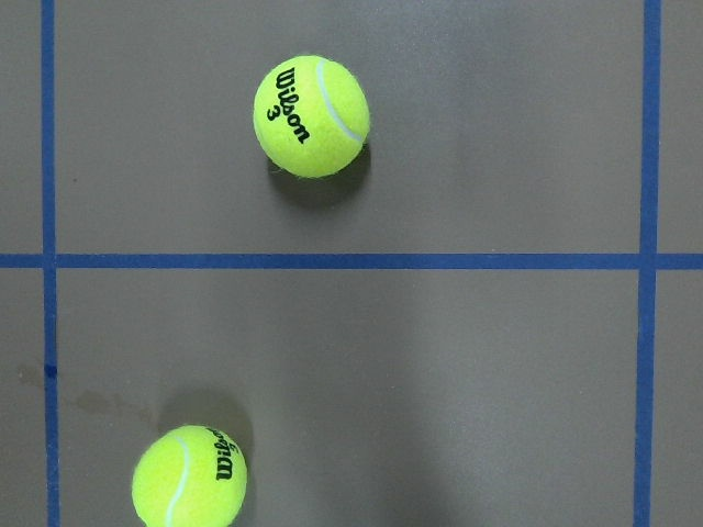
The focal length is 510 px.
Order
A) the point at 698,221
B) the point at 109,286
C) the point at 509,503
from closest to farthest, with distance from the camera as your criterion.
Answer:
the point at 698,221, the point at 509,503, the point at 109,286

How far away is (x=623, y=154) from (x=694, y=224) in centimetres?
6.1

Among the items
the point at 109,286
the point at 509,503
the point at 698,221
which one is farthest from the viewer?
the point at 109,286

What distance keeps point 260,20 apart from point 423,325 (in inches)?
9.07

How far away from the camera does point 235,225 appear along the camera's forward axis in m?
0.346

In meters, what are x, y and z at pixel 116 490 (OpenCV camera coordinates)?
(-0.169, 0.165, 0.364)

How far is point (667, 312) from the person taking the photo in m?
0.314

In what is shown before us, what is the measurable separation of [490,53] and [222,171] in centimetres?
19.1

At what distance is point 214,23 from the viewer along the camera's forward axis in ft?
1.124

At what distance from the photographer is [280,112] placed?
0.275m

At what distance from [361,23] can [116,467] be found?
0.351 metres

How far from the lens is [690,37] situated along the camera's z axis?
12.06 inches

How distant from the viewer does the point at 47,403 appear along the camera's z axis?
1.205ft

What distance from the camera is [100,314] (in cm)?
36.0

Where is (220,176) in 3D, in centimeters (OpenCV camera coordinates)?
(-9.0, -5.8, 34.6)

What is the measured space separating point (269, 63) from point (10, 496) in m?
0.368

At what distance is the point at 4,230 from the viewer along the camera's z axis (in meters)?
0.367

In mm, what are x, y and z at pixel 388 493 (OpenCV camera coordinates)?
(24, 156, 340)

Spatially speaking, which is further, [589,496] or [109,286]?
[109,286]

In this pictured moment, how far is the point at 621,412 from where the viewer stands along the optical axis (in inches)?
12.60

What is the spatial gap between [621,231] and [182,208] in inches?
11.31

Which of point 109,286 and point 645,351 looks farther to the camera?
point 109,286
